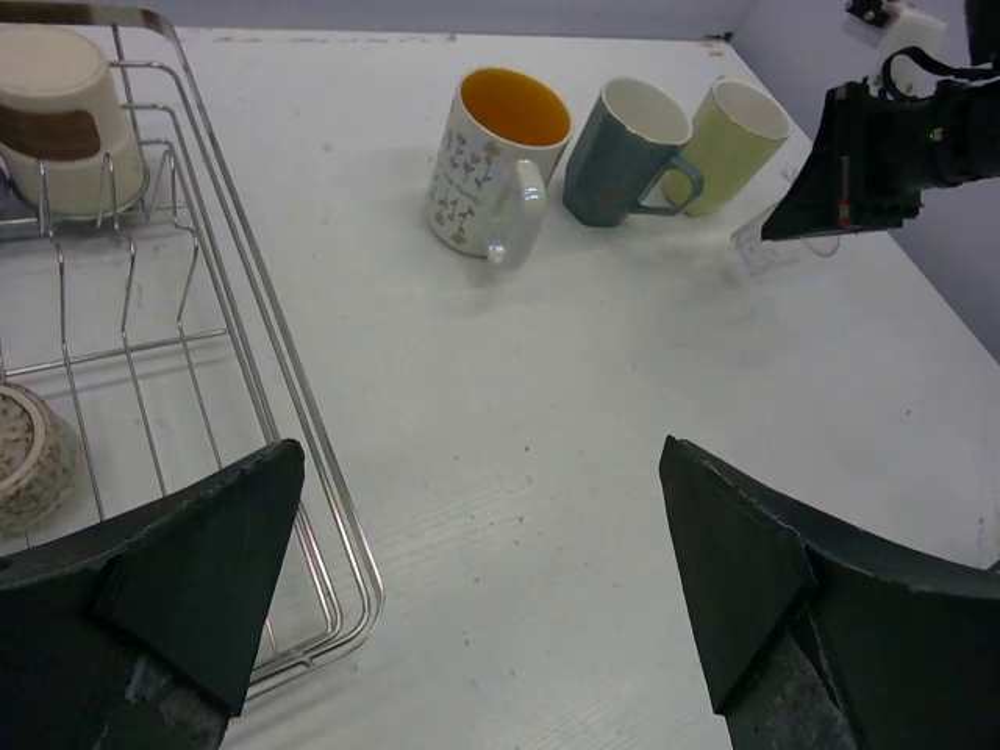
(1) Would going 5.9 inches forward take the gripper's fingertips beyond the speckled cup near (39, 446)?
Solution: yes
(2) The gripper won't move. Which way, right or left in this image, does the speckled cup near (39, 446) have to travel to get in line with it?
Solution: right
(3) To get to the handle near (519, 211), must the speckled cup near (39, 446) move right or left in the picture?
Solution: right
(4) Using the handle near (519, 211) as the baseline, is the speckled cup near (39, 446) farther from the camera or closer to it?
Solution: closer
